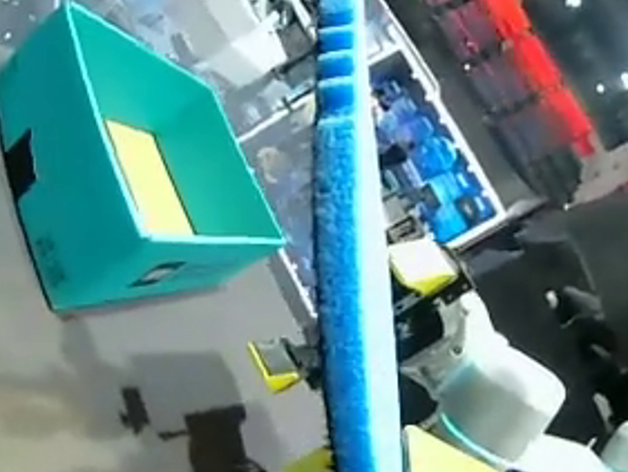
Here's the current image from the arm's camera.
Who is nearer to the camera, the insole at pixel (343,171) or the spot at pixel (584,117)? the insole at pixel (343,171)
What's the camera depth reading for the spot at pixel (126,74)? 0.60 m
Tell me if the spot at pixel (575,345) is beyond 1.1 m from the camera. (yes/no) yes
Give the depth of the spot at pixel (528,27) relative to the camera. 5.94 m
Which is more close to camera, the spot at pixel (41,300) or the spot at pixel (432,121)? the spot at pixel (41,300)
